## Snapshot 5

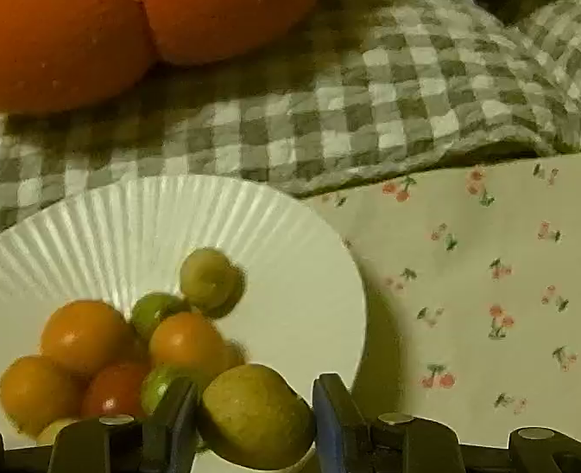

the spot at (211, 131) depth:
367 millimeters
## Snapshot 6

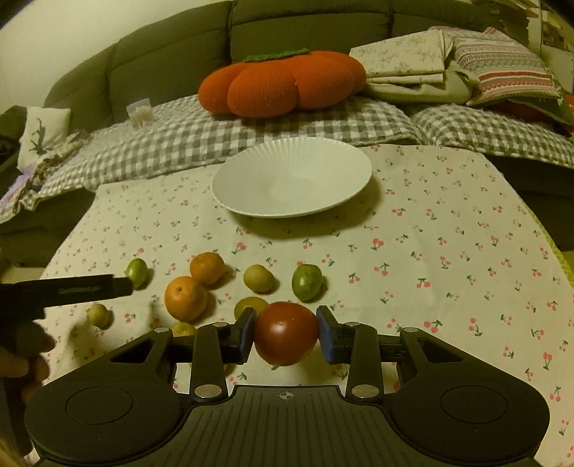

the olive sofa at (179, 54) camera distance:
761 millimeters
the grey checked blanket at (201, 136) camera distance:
466 millimeters
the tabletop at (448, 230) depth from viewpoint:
275 millimeters
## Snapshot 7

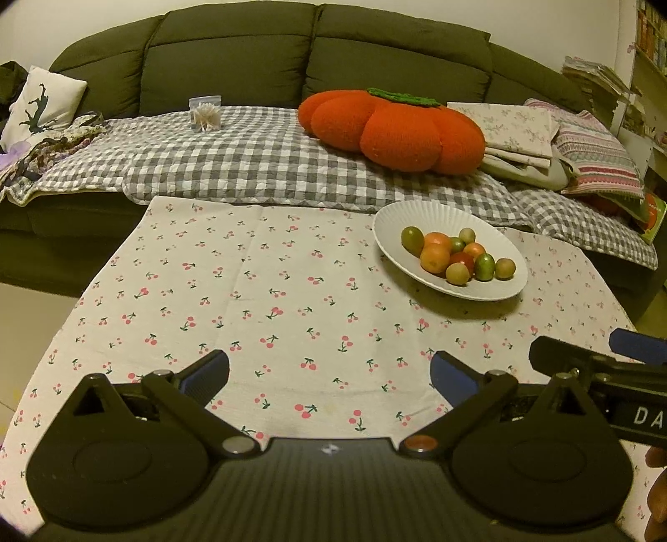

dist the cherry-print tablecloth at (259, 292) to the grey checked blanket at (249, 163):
242 millimeters
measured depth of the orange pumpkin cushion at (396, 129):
427 millimeters
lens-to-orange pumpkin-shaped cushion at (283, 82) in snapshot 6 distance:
397 millimeters
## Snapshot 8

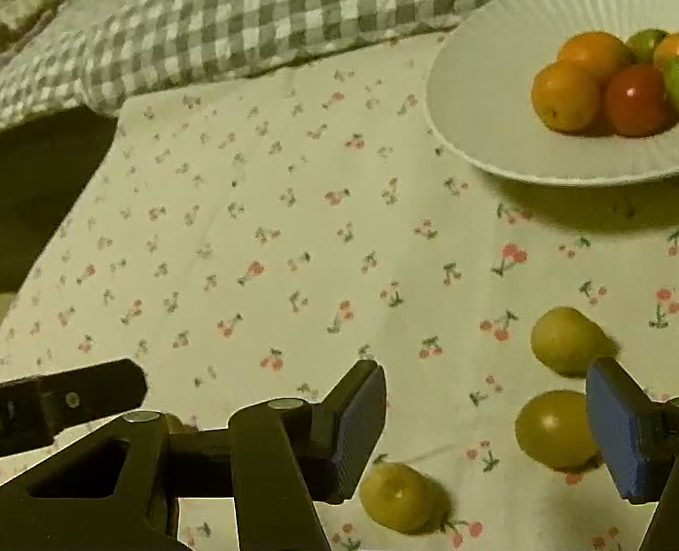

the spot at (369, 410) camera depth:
120 millimeters
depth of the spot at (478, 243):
312 millimeters
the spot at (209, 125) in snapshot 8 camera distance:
522 millimeters
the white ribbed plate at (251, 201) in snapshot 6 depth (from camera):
338 millimeters
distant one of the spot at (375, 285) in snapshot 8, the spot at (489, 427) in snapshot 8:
the spot at (375, 285) in snapshot 8
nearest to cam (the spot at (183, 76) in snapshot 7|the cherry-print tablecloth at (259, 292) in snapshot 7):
the cherry-print tablecloth at (259, 292) in snapshot 7
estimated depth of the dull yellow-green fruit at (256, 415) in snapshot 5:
127 millimeters
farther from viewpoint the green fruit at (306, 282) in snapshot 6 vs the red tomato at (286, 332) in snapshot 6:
the green fruit
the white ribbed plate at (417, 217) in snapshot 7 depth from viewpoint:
433 millimeters
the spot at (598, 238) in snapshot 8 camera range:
281 millimeters
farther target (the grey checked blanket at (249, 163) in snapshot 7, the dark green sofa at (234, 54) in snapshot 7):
the dark green sofa
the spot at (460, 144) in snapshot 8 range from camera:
307 millimeters
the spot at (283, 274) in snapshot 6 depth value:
267 millimeters
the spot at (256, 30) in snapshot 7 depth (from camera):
728 millimeters
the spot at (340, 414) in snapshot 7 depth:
230 millimeters
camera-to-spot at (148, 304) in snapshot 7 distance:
289 millimeters
